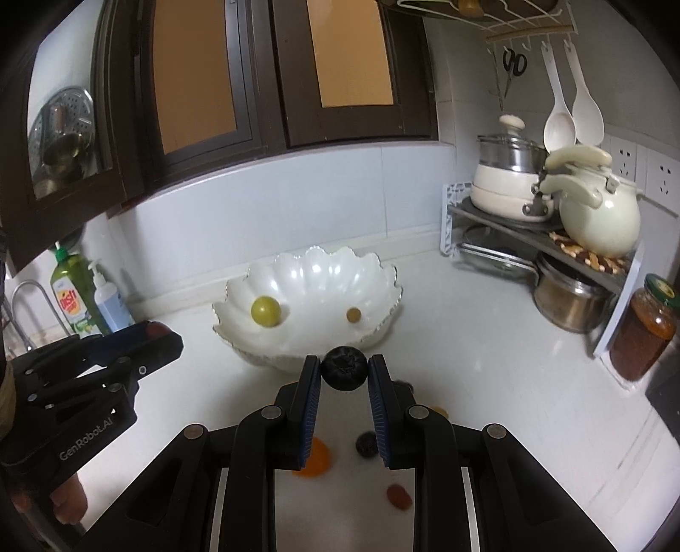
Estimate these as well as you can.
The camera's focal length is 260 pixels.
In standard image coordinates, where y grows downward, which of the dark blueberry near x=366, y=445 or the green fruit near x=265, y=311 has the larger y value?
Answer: The dark blueberry.
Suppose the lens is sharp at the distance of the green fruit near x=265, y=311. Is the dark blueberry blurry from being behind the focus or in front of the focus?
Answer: In front of the focus.
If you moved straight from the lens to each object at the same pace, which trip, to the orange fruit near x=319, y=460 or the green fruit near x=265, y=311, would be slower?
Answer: The green fruit.
